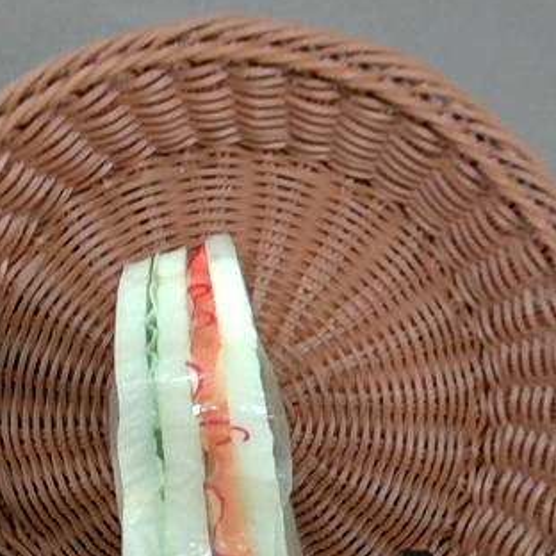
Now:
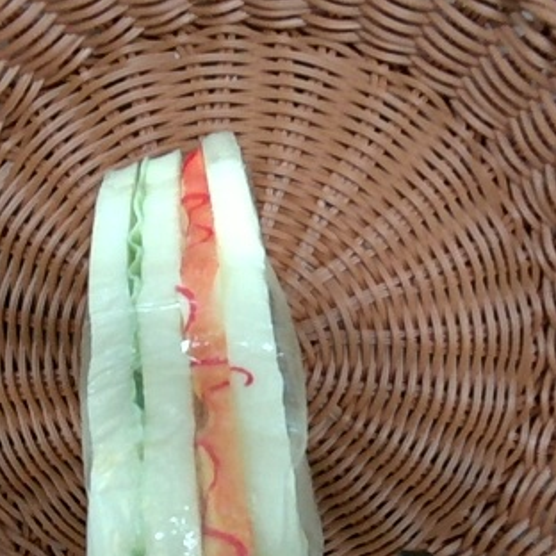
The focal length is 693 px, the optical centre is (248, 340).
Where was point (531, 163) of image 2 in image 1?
[469, 258]
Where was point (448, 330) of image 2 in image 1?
[405, 393]
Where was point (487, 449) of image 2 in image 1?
[440, 492]
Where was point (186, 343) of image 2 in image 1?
[196, 407]
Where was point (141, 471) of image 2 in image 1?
[164, 508]
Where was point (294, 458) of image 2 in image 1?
[283, 498]
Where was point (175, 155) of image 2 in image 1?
[182, 252]
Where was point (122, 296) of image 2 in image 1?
[142, 369]
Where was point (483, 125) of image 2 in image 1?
[431, 227]
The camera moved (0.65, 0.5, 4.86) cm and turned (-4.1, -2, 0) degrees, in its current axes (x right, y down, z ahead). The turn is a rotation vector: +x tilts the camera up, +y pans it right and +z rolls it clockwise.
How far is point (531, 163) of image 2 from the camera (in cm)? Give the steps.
Same point in image 1: (469, 258)
Lens distortion: small
Corrected for the turn = (469, 258) rotated by (4.1, 2, 0) degrees = (499, 206)
Shift in y = 206 - 163 = 43 px
Pixels from centre = 206 - 340 = -134 px
Depth = (focal length · move down - pixels from centre · move ahead) / shift = (693 · 0.5 - (-134) · 4.86) / 43 = (346.5 - (-651.24)) / 43 = 997.74 / 43 = 23.2 cm
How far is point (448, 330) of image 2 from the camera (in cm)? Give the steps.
Same point in image 1: (405, 393)
Lens distortion: small
Corrected for the turn = (405, 393) rotated by (4.1, 2, 0) degrees = (430, 344)
Shift in x = 430 - 448 = -18 px
Pixels from centre = 430 - 248 = 182 px
Depth = (focal length · move right - pixels from centre · move ahead) / shift = (693 · 0.65 - 182 · 4.86) / (-18) = (450.45 - 884.52) / (-18) = -434.07 / (-18) = 24.1 cm
